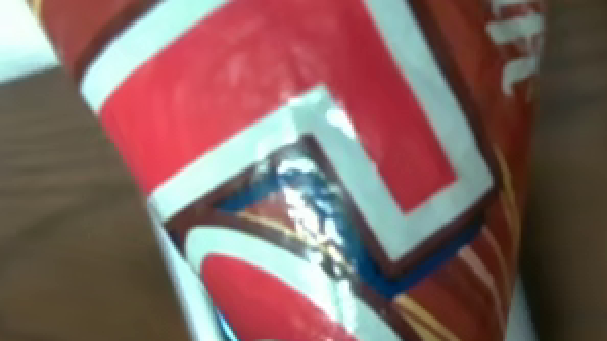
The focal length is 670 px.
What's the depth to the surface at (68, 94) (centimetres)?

It's 33.0 centimetres away.

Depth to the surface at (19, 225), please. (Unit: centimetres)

That's 33.1 centimetres.

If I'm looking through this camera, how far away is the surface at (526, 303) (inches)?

Estimated at 8.3 inches.

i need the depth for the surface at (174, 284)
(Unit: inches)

About 11.1 inches.

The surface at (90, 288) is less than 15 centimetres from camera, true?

no

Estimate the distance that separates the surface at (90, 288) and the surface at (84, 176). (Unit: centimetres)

Just about 5.1 centimetres.

